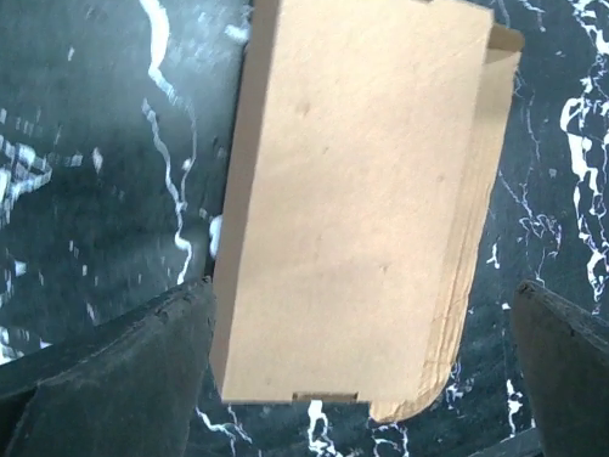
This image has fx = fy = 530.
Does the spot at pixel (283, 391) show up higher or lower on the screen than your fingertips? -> lower
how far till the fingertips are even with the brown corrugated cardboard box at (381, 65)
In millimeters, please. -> 103 millimeters
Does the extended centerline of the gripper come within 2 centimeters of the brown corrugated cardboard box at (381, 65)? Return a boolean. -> true
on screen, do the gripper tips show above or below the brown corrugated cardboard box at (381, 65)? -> below
